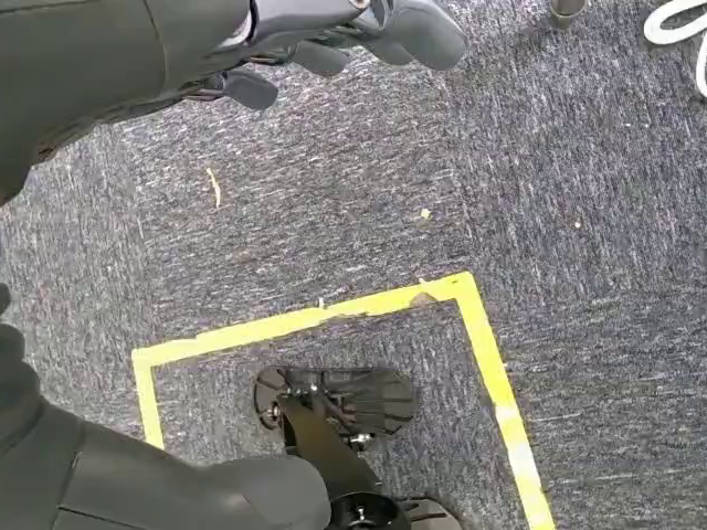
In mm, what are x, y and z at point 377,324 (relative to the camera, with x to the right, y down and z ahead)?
(24, 60, 483)

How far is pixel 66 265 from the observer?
574mm

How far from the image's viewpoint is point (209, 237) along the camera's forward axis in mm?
525

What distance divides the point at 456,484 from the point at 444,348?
0.449ft

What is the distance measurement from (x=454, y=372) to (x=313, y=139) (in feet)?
0.904

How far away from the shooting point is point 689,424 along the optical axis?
1.379ft

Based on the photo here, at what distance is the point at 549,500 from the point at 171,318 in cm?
43.8

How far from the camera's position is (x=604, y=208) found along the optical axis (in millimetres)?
428

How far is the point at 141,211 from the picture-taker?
1.785ft

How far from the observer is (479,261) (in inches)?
17.95

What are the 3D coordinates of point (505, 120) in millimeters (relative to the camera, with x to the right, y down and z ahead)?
(141, -135, 445)

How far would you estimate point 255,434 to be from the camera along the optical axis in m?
0.522

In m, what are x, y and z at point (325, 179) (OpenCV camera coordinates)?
(-0.029, -0.088, 0.489)

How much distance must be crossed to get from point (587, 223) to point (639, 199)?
0.046 metres

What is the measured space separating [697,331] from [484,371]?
18.3 centimetres

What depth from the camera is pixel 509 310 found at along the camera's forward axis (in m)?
0.452

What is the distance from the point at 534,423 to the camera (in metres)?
0.451

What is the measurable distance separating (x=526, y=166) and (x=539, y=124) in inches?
1.55
